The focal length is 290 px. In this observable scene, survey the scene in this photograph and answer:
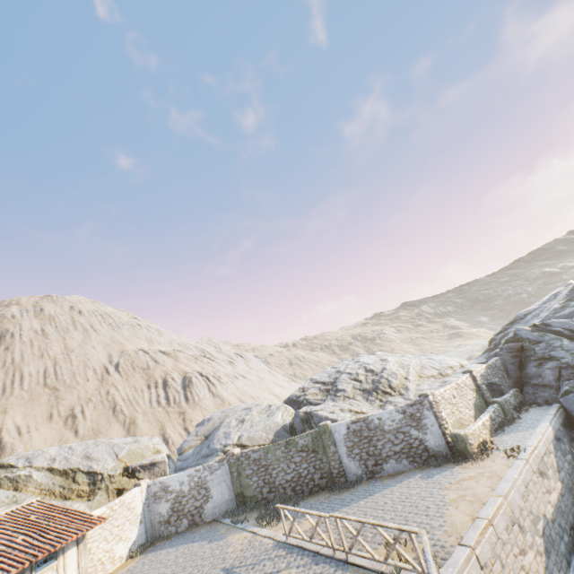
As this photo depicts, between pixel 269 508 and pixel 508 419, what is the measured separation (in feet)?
47.3

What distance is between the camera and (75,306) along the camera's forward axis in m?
73.9

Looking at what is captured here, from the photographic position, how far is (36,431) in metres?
36.0

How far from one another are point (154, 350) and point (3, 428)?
91.7 feet

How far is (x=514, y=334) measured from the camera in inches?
837

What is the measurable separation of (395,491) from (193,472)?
12.2 meters

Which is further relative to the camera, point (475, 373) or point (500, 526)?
point (475, 373)

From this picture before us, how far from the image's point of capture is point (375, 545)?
9555mm

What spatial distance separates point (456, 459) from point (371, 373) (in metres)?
11.8

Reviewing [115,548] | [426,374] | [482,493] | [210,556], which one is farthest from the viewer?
[426,374]

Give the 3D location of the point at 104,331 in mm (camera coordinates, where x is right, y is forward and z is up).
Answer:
(-43085, 67750, -10480)

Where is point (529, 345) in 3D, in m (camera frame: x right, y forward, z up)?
(16.48, 19.50, -3.99)

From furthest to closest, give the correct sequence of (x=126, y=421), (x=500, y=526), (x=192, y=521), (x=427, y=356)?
(x=126, y=421), (x=427, y=356), (x=192, y=521), (x=500, y=526)

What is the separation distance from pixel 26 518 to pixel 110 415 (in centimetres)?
3384

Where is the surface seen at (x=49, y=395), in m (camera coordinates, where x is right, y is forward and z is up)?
(-35.54, 43.00, -16.19)

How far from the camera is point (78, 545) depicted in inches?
435

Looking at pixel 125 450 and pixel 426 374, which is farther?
pixel 426 374

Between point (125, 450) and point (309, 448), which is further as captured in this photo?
point (125, 450)

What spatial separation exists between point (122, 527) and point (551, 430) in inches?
906

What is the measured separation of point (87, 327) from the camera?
215ft

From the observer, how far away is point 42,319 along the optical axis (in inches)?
2478

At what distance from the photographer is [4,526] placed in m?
10.9

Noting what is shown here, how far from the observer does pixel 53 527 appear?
1085 cm
